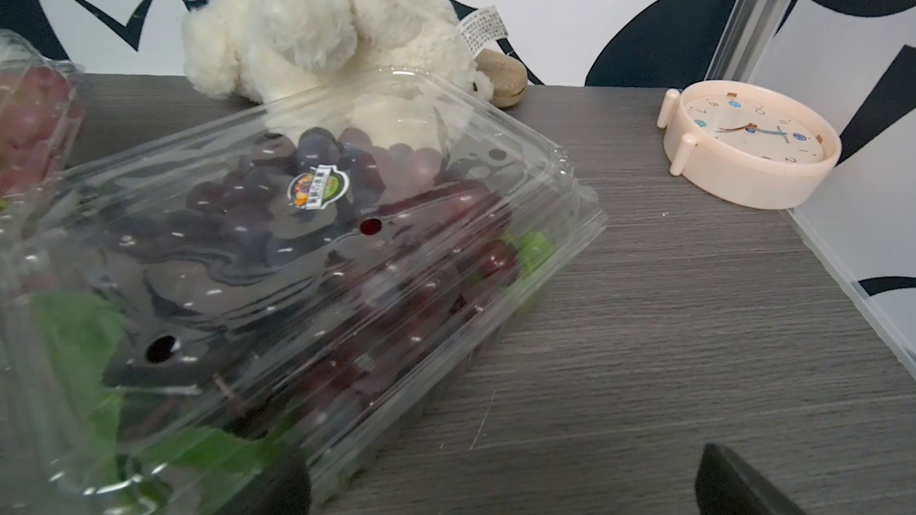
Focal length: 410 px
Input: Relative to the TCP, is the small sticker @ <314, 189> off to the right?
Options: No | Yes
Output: No
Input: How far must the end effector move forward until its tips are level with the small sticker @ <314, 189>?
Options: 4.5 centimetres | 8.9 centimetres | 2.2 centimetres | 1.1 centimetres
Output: 8.9 centimetres
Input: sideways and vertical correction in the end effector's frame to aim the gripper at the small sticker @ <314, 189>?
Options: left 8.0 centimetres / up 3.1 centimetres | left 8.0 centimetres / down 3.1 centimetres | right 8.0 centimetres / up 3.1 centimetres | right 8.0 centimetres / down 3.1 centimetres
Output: left 8.0 centimetres / up 3.1 centimetres
